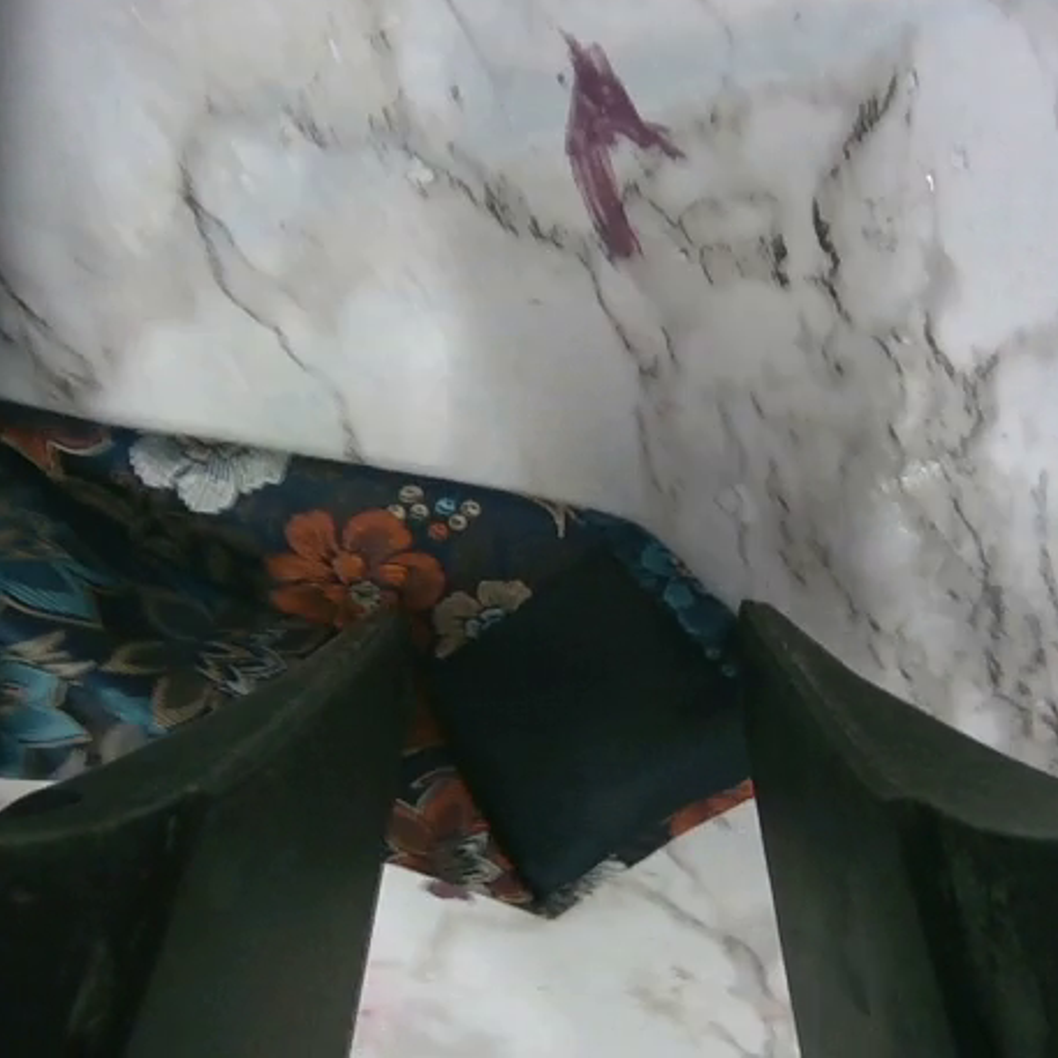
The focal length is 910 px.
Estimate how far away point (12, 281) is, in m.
0.141
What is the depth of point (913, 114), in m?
0.116
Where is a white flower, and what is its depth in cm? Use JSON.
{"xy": [209, 473], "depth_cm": 14.7}
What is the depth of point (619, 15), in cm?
11.5
